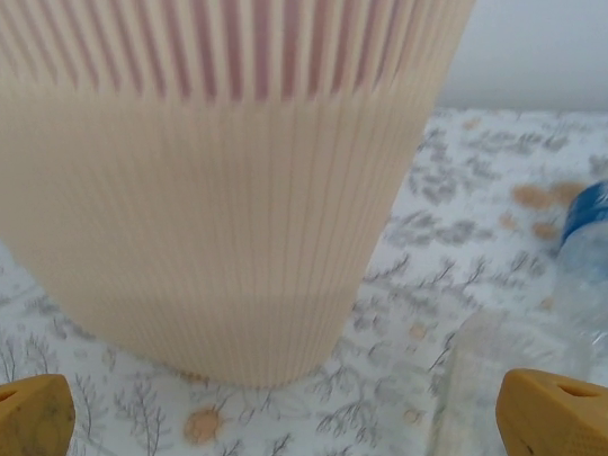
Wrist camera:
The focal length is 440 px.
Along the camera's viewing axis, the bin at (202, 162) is 4.6 inches out.
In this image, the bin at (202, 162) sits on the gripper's left.
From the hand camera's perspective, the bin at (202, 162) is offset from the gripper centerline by 1.5 inches up.
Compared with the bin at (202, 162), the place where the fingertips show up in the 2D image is lower.
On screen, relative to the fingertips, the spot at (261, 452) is lower.
